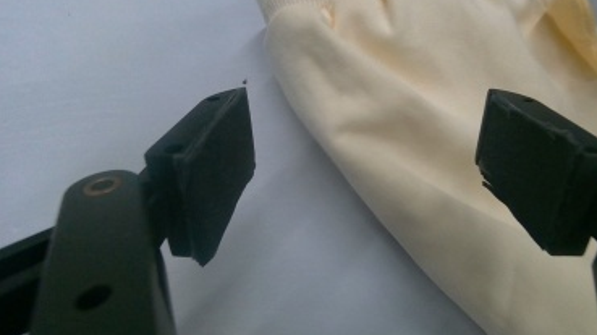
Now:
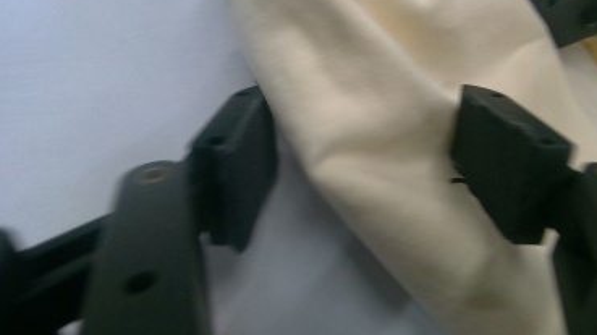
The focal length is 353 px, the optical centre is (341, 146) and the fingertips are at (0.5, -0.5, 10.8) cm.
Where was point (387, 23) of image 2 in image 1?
[370, 48]
